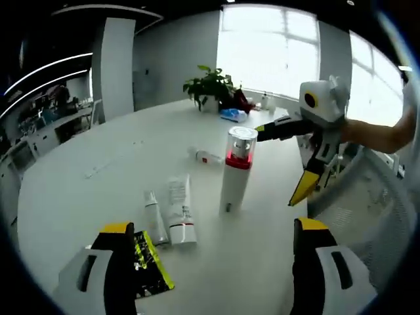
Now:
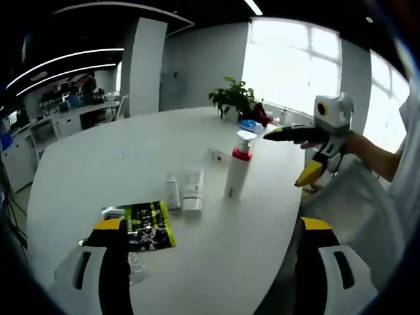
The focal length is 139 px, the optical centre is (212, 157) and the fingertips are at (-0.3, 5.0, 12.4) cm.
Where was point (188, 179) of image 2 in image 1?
[172, 196]
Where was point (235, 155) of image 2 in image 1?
[229, 163]
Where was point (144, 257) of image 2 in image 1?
[140, 304]
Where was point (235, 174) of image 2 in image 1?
[232, 186]
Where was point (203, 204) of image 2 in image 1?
[196, 227]
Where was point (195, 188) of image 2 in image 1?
[182, 209]
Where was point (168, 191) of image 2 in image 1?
[149, 219]
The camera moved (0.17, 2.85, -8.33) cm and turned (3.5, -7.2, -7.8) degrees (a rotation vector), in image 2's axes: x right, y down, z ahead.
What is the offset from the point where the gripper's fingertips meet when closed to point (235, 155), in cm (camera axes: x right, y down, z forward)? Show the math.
Same point in image 1: (229, 163)
Lens distortion: small
Without the rotation = (229, 163) rotated by (-3.5, 7.2, 7.8) degrees = (246, 175)
Parallax in y = 175 - 155 = 20 px
Pixels from centre = 175 - 157 = 18 px
Depth = (focal length * move down - pixels from centre * move ahead) / parallax = (139 * 2.85 - 18 * (-8.33)) / 20 = (396.15 - (-149.94)) / 20 = 546.09 / 20 = 27.3 cm
Right of the camera ~ 4.4 cm
Down from the camera ~ -0.5 cm
Offset = (right, down, depth) - fingertips = (4.4, -0.5, 27.3) - (-0.3, 5.0, 12.4) = (4.7, -5.5, 14.9) cm
Between the fingers? no
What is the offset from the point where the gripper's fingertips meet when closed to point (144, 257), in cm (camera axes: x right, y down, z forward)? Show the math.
Same point in image 1: (140, 304)
Lens distortion: too large to triangulate
Estimated depth ~ 17.2 cm
Right of the camera ~ -11.9 cm
Down from the camera ~ 17.3 cm
Offset = (right, down, depth) - fingertips = (-11.9, 17.3, 17.2) - (-0.3, 5.0, 12.4) = (-11.6, 12.3, 4.8) cm
Between the fingers? no
